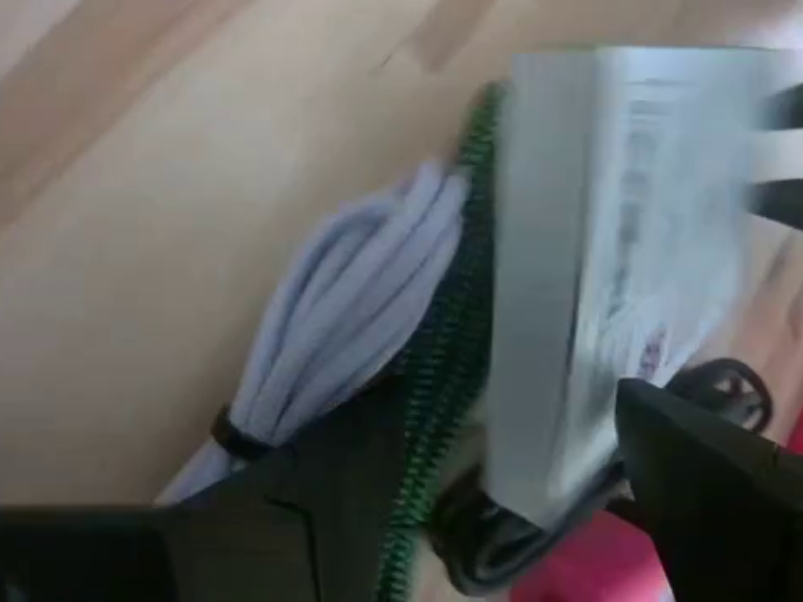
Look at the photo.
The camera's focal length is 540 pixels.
forward gap from the fingertips along the tool axis to the pink charger block at x=601, y=567 ... 0.021 meters.
Own-frame vertical gripper shift toward the pink charger block at x=601, y=567 ... Down.
the pink charger block at x=601, y=567 left or right of hand ... Right.
